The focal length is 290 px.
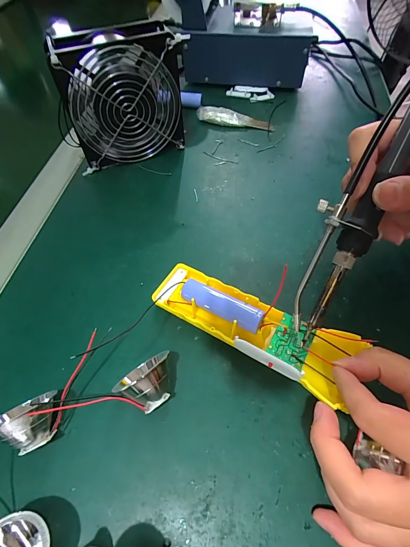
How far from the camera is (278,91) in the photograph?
1.428 ft

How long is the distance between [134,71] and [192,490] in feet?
1.161

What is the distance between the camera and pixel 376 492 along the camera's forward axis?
5.15 inches

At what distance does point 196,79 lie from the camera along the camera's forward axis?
0.448 metres

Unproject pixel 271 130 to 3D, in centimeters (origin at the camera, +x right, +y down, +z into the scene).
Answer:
(8.9, -19.0, 38.9)

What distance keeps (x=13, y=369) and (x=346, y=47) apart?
2.096 ft

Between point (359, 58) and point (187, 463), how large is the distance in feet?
2.012

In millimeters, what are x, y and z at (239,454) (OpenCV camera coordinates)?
(23, 120, 194)

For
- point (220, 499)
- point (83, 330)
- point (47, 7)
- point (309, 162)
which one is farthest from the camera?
point (47, 7)

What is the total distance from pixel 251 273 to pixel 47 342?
18.4cm

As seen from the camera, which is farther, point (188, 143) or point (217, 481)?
point (188, 143)

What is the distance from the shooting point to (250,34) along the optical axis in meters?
0.396

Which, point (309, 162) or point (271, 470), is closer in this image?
point (271, 470)

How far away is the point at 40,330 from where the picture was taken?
0.243 metres

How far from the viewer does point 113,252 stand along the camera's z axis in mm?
289

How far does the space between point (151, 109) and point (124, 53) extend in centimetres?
5.5

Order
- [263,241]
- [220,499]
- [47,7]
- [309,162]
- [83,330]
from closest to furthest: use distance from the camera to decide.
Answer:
[220,499] → [83,330] → [263,241] → [309,162] → [47,7]

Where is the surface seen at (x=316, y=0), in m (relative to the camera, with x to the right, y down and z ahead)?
(0.278, -0.679, 0.727)

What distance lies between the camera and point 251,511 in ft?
0.579

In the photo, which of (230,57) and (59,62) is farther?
(230,57)

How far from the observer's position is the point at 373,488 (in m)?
0.132

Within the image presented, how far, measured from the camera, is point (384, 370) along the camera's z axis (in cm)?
17.4

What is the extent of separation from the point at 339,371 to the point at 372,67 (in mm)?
522
